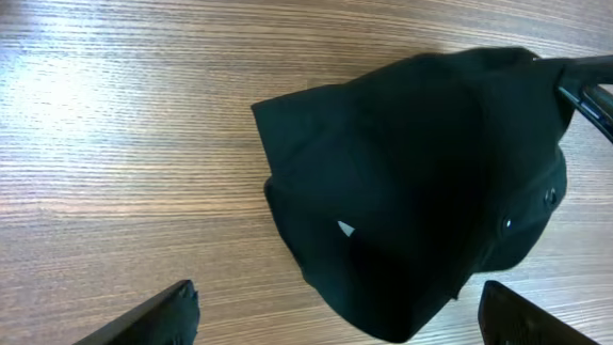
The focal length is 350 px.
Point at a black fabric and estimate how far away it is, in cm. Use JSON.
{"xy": [368, 127], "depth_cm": 24.9}
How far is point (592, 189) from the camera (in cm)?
36.0
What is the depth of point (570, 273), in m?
0.379
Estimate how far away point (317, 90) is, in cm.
24.8
